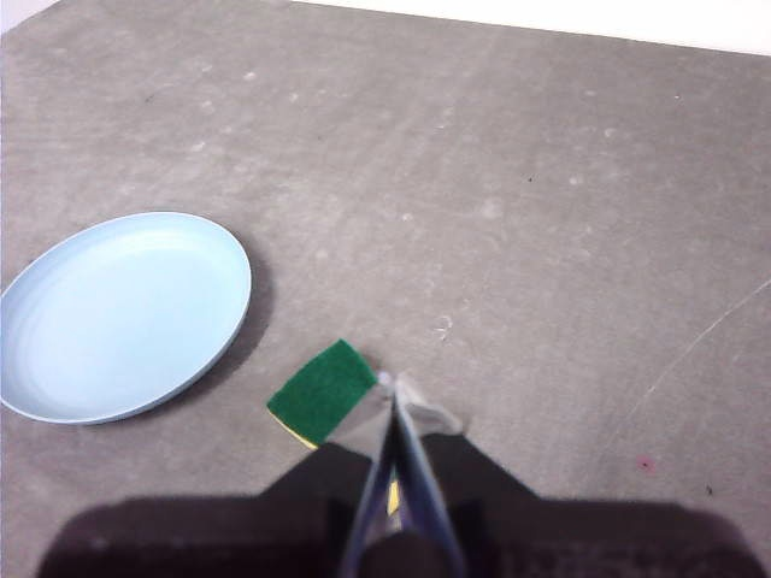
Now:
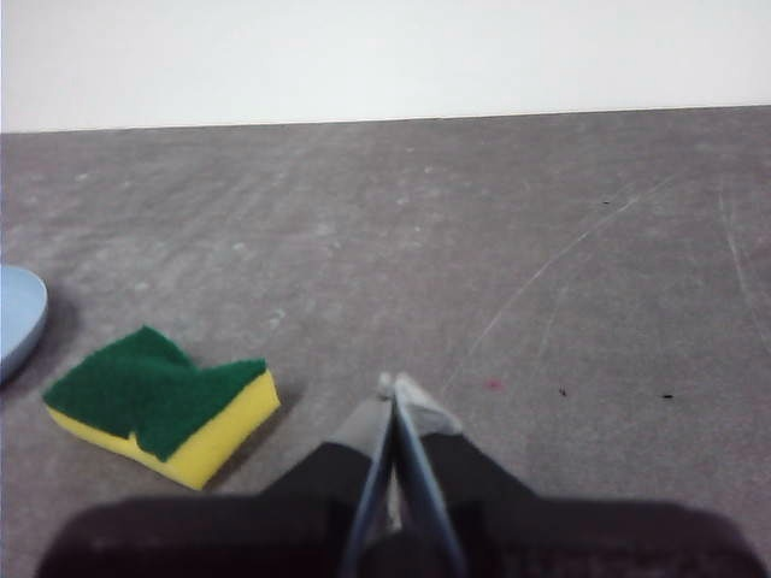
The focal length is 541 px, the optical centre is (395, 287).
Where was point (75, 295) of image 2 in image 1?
[265, 253]
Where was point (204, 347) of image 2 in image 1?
[382, 348]
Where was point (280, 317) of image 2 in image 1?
[448, 326]
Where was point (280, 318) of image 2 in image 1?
[448, 328]
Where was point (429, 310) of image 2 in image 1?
[592, 352]
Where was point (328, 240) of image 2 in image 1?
[494, 227]
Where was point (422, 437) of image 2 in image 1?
on the gripper
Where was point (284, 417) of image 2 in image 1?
hidden
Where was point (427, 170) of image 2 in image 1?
[607, 133]
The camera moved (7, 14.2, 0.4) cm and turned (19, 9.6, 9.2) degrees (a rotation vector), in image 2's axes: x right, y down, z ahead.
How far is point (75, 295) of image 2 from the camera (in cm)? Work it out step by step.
Match in image 1: (265, 253)
Lens distortion: small
Without the rotation = (265, 253) rotated by (-19, -9.6, -9.2) degrees = (167, 471)
Shift in y = 471 − 295 = 176 px
Pixels from centre = 471 − 287 = 184 px
Depth = (focal length × move down − pixels from centre × move ahead) ÷ shift = (541 × 14.2 − 184 × 0.4) ÷ 176 = (7682.2 − 73.6) ÷ 176 = 7608.6 ÷ 176 = 43.2 cm
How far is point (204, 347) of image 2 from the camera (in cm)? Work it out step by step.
Match in image 1: (382, 348)
Lens distortion: small
Without the rotation = (382, 348) rotated by (-19, -9.6, -9.2) degrees = (310, 556)
Shift in y = 556 − 347 = 209 px
Pixels from centre = 556 − 287 = 269 px
Depth = (focal length × move down − pixels from centre × move ahead) ÷ shift = (541 × 14.2 − 269 × 0.4) ÷ 209 = (7682.2 − 107.6) ÷ 209 = 7574.6 ÷ 209 = 36.2 cm
